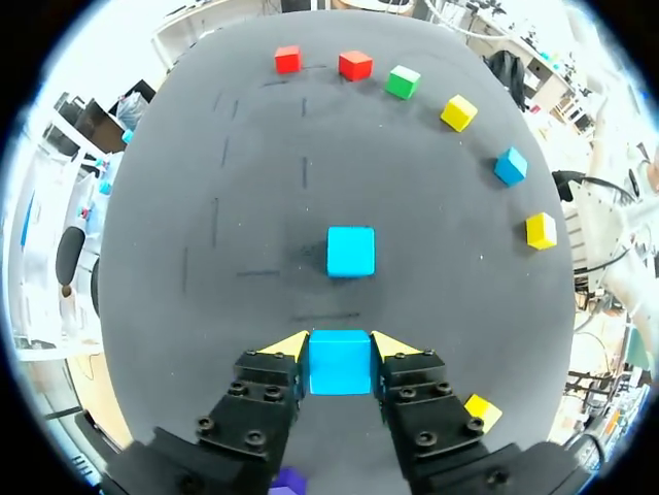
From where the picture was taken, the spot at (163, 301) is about 0.15 m away.
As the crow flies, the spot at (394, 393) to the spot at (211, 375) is 0.17 m.
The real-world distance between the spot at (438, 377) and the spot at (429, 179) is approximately 0.17 m.
